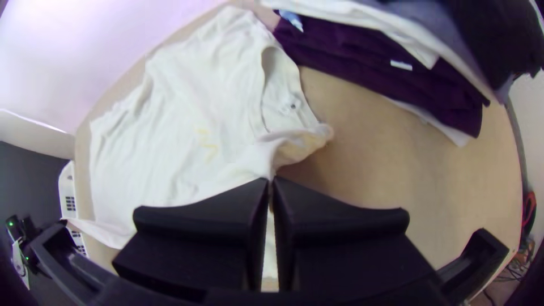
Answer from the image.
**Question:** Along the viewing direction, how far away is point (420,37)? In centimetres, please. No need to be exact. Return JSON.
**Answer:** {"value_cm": 12}

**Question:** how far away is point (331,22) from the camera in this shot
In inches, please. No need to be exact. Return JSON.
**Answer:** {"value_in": 7}

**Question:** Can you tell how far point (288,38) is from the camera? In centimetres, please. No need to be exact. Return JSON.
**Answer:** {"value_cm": 24}

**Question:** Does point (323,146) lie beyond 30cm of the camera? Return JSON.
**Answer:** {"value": false}

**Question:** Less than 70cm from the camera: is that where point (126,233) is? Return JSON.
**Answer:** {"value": true}

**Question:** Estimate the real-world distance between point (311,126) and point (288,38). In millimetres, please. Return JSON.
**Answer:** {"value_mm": 118}

